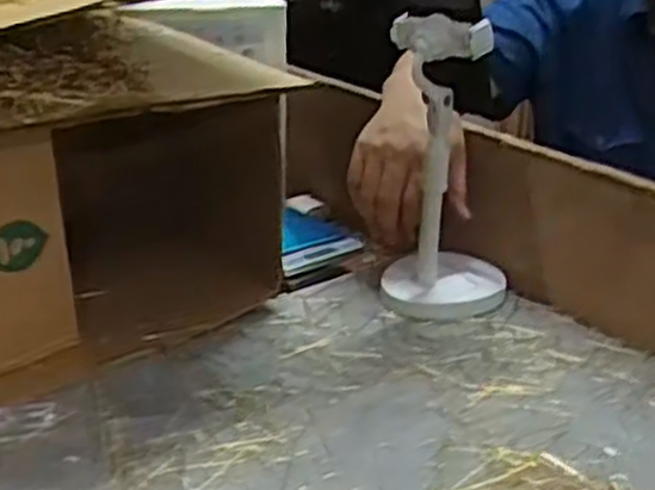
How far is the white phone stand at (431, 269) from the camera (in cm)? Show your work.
Endpoints: (444, 15), (442, 320)
Real size ≈ 28.1 cm
Size in the image = √((444 - 442)² + (320 - 15)²) = 305 px
Focal length ≈ 920 px
Distance = focal length · real size / size in the image = 920 · 28.1 / 305 = 84.8 cm
